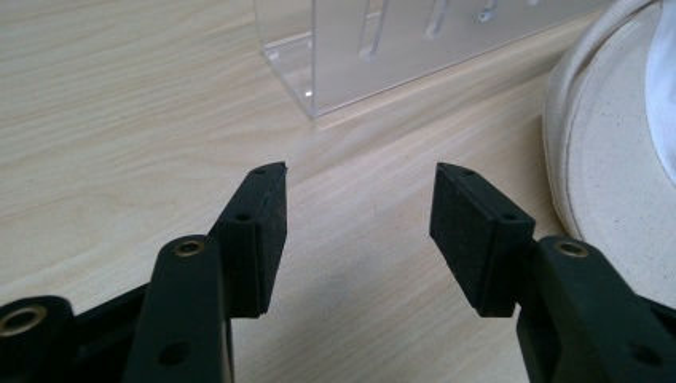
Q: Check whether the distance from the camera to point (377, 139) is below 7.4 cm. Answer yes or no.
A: No
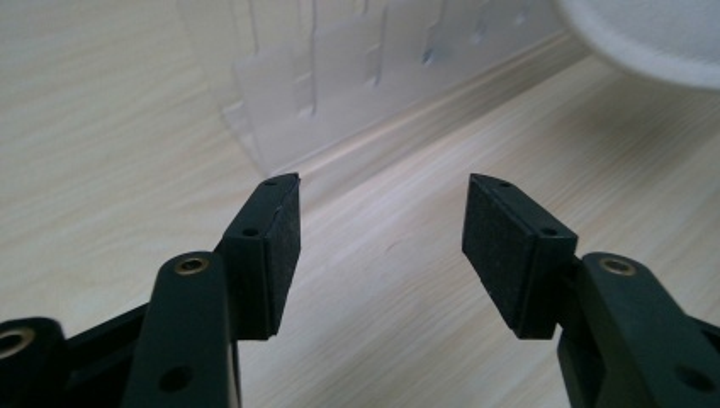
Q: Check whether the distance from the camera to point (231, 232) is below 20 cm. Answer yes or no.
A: Yes
